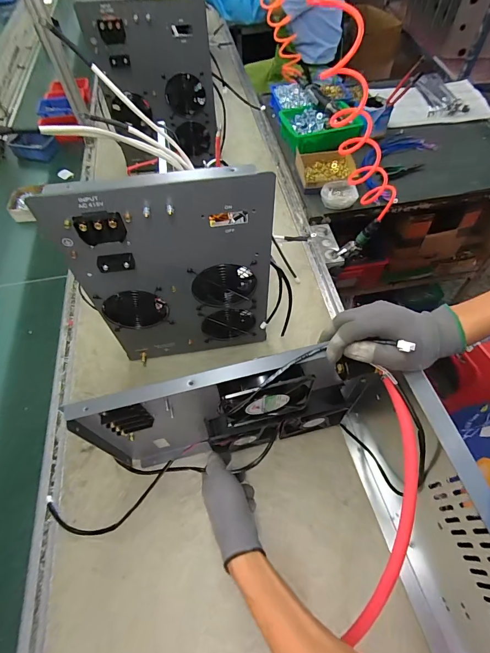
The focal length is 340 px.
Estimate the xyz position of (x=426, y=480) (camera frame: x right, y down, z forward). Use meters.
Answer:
(0.236, 0.201, 0.438)

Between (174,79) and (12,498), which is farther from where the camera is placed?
(174,79)

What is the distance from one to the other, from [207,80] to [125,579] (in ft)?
3.85

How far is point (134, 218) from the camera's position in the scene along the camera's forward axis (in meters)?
0.45

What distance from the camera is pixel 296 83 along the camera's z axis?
4.044ft

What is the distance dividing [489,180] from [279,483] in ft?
3.59

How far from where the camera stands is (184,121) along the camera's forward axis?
101.6 cm

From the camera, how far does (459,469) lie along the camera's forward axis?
35.5 centimetres

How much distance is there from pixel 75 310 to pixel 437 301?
1569mm

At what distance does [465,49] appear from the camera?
78.63 inches

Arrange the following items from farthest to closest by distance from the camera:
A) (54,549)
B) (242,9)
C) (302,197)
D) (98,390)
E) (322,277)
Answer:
(242,9)
(302,197)
(322,277)
(98,390)
(54,549)

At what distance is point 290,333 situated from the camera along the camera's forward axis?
2.563 feet

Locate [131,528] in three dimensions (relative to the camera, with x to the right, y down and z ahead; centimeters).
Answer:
(-19.6, 35.0, 58.4)

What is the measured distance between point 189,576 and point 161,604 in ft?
0.18

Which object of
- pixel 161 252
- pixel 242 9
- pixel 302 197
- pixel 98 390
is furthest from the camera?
pixel 242 9

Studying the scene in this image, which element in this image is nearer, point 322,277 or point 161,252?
point 161,252

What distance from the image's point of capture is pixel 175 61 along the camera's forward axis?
896 mm

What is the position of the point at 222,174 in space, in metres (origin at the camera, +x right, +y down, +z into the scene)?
(-0.028, -0.187, 0.414)

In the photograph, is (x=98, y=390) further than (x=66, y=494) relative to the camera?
Yes

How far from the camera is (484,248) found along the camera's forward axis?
1.35 m

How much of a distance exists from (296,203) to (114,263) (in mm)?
711

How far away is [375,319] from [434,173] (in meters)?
0.94

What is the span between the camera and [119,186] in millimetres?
409
